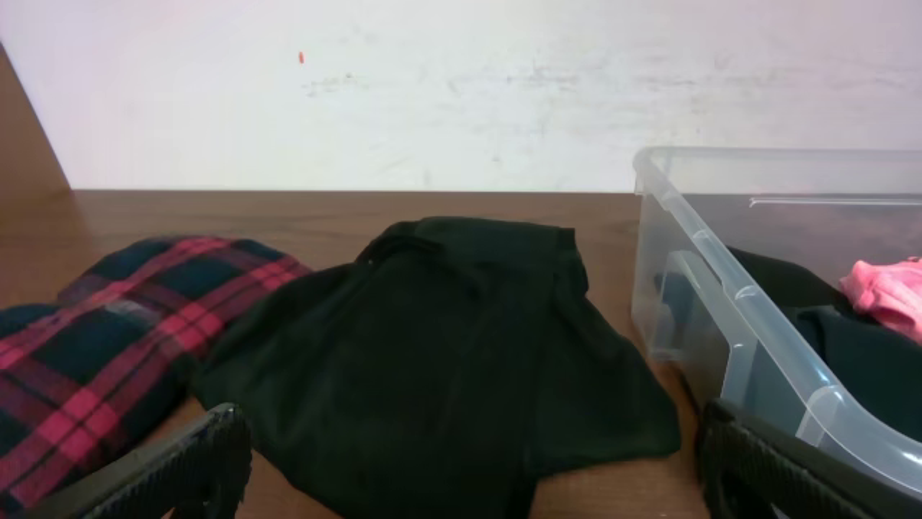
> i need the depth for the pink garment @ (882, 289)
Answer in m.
Roughly 0.291 m
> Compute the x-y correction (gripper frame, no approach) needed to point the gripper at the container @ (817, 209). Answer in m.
0.274 m right, 0.050 m down
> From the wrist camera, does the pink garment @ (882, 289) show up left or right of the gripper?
Right
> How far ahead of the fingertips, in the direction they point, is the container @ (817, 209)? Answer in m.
Roughly 0.271 m
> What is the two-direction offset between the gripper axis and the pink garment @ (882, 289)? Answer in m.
0.263 m right, 0.072 m down
